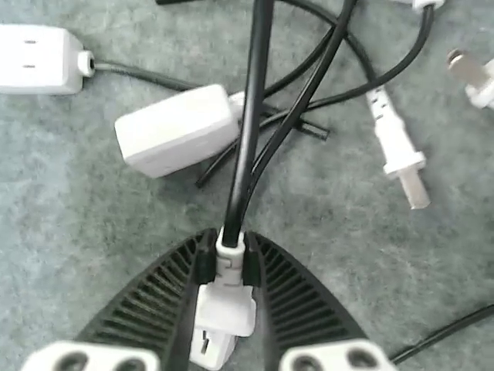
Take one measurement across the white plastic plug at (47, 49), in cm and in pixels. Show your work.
True size: about 3.4 cm
Endpoints: (47, 26), (47, 93)
Apparent size = 93 - 26 = 67 px
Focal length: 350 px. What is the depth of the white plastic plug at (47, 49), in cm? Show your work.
Depth = focal length * true size / apparent size = 350 * 3.4 / 67 = 17.8 cm
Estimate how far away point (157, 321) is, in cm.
8.5
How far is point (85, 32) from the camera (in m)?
0.197
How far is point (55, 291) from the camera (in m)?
0.187
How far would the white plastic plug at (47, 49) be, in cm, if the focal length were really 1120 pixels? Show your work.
Depth = focal length * true size / apparent size = 1120 * 3.4 / 67 = 56.8 cm
